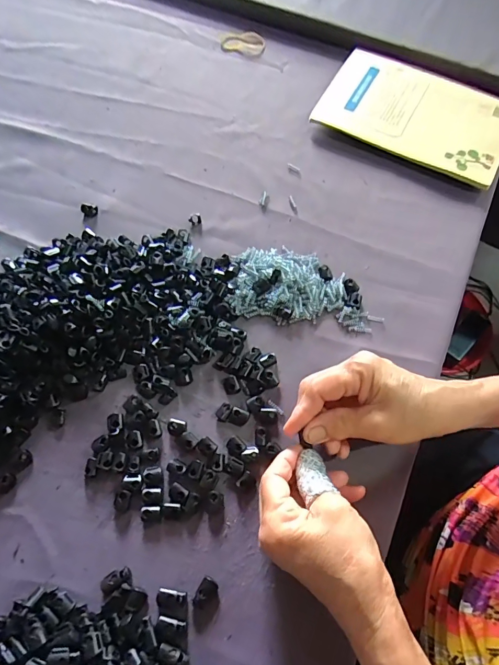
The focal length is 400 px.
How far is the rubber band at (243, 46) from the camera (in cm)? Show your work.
Opposite edges: (220, 45), (265, 45)
True size: about 5.7 cm
Apparent size = 265 - 220 = 45 px
Depth = focal length * true size / apparent size = 400 * 5.7 / 45 = 50.7 cm
